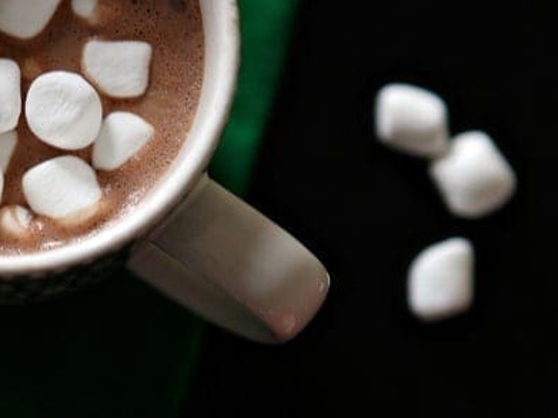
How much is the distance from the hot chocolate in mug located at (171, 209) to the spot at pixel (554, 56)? approx 13.6 cm
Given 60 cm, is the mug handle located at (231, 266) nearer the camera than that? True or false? true
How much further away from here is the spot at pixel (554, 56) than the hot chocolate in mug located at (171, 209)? Depth difference is 10.1 cm.
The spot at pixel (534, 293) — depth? Approximately 50.6 cm.
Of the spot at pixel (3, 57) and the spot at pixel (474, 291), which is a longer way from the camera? That's the spot at pixel (474, 291).
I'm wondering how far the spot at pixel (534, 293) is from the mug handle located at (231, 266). ~11.7 cm
